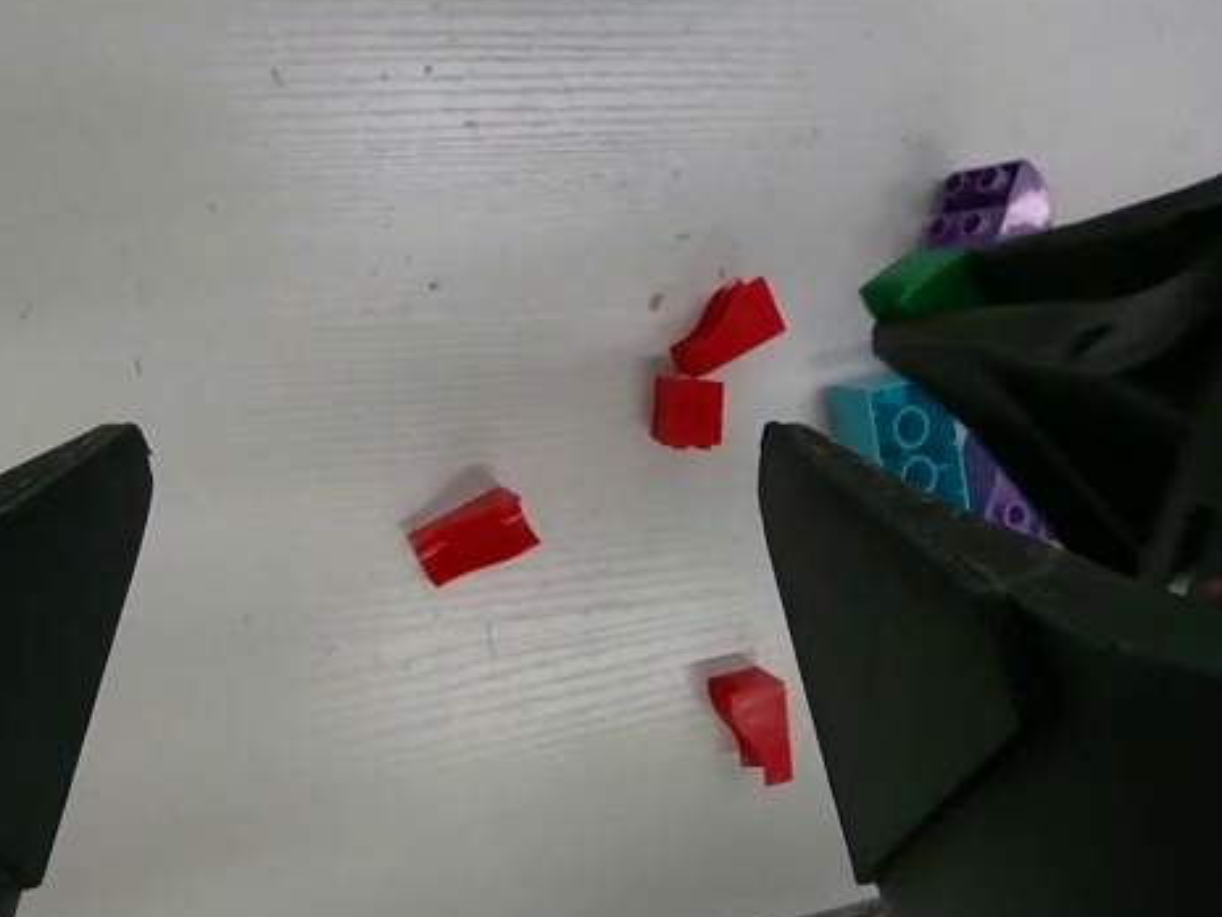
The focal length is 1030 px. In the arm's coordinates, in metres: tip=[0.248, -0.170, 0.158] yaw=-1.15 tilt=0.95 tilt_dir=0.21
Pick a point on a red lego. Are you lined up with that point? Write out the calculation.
Red lego: at (488, 530)
Going straight down, the gripper lands at: (320, 406)
Gap right in the image ≈ 0.046 m
Gap up in the image ≈ -0.036 m
Image right, in the arm's axes = (cos(yaw), sin(yaw)) = (cos(-1.15), sin(-1.15)) = (0.408, -0.913)
Image up, in the arm's axes = (-sin(yaw), cos(yaw)) = (0.913, 0.408)
Move = gap right × image right + gap up × image up = 0.046 × (0.408, -0.913) + (-0.036) × (0.913, 0.408) = (-0.014, -0.057) m
Target = tip + move = (0.248, -0.170) + (-0.014, -0.057) = (0.234, -0.227) m
Distance to move = √((-0.014)² + (-0.057)²) = 0.059 m
Lined up (within 0.02 m)? 0.059 ≥ 0.02, so no
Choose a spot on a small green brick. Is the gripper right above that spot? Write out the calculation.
Small green brick: at (928, 285)
Going straight down, the gripper lands at: (320, 406)
Gap right in the image ≈ 0.123 m
Gap up in the image ≈ 0.028 m
Image right, in the arm's axes = (cos(yaw), sin(yaw)) = (cos(-1.15), sin(-1.15)) = (0.408, -0.913)
Image up, in the arm's axes = (-sin(yaw), cos(yaw)) = (0.913, 0.408)
Move = gap right × image right + gap up × image up = 0.123 × (0.408, -0.913) + 0.028 × (0.913, 0.408) = (0.076, -0.101) m
Target = tip + move = (0.248, -0.170) + (0.076, -0.101) = (0.324, -0.271) m
Distance to move = √(0.076² + (-0.101)²) = 0.126 m
Lined up (within 0.02 m)? 0.126 ≥ 0.02, so no
